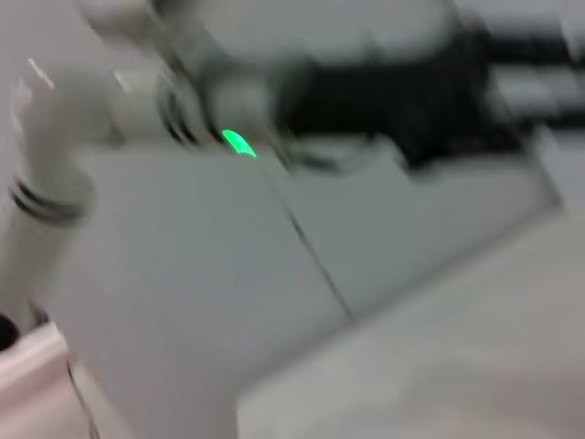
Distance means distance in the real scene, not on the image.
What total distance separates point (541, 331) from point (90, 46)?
2.211 ft

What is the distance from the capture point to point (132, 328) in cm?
80.1

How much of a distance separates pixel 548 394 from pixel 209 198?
51.7cm

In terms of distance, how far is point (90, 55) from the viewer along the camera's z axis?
0.77 meters

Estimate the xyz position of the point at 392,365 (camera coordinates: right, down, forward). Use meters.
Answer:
(0.114, 0.175, 0.676)

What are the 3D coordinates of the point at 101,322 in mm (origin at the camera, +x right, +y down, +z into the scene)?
(-281, 143, 792)

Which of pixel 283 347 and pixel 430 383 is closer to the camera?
pixel 430 383

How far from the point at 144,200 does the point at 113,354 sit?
223 millimetres

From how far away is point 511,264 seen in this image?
80.1 cm

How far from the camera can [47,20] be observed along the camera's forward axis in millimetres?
761

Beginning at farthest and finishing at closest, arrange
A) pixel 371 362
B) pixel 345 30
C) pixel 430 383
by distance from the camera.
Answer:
pixel 345 30
pixel 371 362
pixel 430 383

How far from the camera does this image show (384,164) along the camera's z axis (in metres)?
0.86

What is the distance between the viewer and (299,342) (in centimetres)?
85.6

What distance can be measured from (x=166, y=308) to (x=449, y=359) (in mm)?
409

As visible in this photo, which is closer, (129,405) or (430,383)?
(430,383)

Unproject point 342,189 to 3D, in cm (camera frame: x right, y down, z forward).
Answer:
(6.7, -4.9, 85.5)

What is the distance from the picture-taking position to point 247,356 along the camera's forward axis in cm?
83.9

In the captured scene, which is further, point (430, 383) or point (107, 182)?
point (107, 182)

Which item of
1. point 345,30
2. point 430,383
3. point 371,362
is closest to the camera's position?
point 430,383

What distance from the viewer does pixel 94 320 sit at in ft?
2.59

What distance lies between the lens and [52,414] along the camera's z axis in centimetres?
221.6

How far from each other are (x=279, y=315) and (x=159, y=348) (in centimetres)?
18.2

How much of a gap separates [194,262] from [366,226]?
10.66 inches
